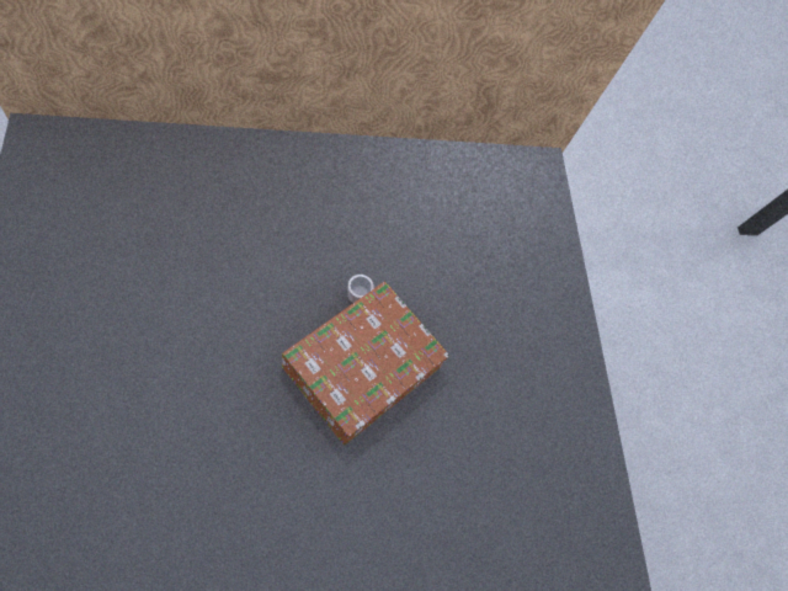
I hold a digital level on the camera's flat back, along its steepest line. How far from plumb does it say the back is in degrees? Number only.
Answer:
64
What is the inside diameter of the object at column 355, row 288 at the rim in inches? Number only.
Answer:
1.5
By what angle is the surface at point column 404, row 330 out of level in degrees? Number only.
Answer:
0
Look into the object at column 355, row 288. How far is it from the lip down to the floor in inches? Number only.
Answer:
1.2
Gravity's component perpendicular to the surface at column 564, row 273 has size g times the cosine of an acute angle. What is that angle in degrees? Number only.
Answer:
0
